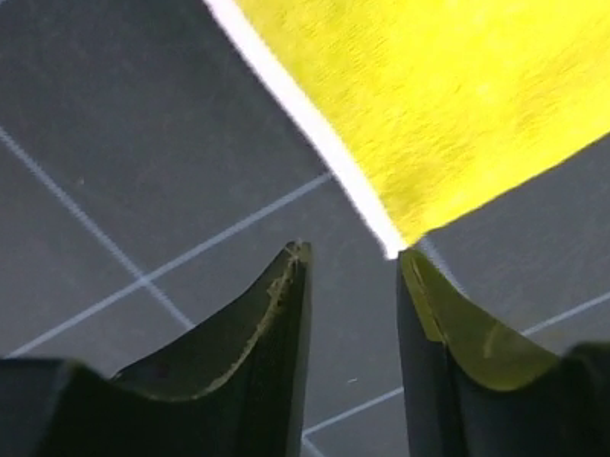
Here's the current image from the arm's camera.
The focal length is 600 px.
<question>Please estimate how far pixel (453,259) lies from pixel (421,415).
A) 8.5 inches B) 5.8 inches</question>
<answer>B</answer>
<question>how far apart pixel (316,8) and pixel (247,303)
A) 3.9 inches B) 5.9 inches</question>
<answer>A</answer>
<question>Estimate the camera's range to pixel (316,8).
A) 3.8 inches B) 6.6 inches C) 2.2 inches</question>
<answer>B</answer>
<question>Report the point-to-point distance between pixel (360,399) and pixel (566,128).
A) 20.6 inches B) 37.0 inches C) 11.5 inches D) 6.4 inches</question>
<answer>D</answer>
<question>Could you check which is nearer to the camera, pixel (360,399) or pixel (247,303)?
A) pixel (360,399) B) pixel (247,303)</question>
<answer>B</answer>
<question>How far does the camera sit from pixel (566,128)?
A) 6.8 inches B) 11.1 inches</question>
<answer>A</answer>
